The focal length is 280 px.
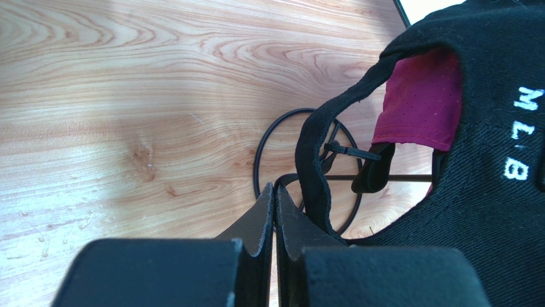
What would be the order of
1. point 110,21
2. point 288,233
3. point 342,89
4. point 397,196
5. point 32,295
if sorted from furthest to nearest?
point 397,196 > point 342,89 > point 110,21 > point 32,295 > point 288,233

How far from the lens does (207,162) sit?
233mm

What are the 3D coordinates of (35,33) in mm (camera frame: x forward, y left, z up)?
(179, 157, 80)

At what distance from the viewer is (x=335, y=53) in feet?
1.07

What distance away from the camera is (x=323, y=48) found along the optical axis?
1.037 feet

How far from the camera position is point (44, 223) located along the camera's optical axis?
17.4cm

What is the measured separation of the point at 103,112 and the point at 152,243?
0.20 meters

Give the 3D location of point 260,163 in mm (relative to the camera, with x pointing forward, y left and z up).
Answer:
(260, 15, -7)

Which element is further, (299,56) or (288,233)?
(299,56)

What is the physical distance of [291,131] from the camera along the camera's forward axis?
0.28m

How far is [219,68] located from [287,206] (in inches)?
6.96

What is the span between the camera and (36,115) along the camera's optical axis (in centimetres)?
17.6

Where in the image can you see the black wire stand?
[258, 152]

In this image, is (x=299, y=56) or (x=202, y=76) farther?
(x=299, y=56)

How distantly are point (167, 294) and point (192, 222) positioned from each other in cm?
20.4

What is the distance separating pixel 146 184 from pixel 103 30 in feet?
0.39

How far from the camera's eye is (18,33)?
0.574ft

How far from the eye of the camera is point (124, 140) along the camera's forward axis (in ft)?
0.66
